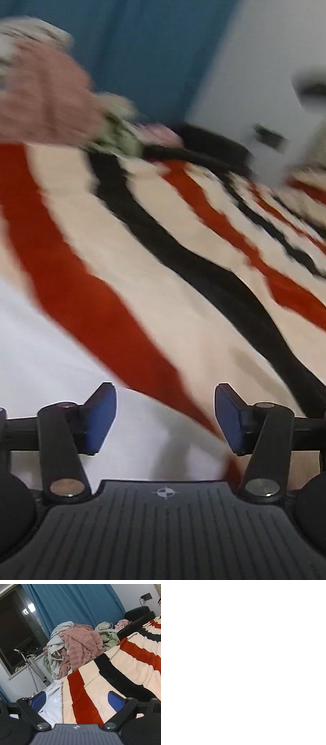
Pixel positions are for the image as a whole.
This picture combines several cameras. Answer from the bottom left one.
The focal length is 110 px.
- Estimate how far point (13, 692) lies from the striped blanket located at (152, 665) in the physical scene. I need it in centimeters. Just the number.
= 213.4
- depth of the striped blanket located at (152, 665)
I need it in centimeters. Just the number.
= 40.3
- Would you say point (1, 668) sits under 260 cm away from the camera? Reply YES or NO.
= YES
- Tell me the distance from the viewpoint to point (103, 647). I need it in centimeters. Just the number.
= 136.7
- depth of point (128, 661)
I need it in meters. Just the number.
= 0.550
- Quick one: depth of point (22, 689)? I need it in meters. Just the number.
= 1.821
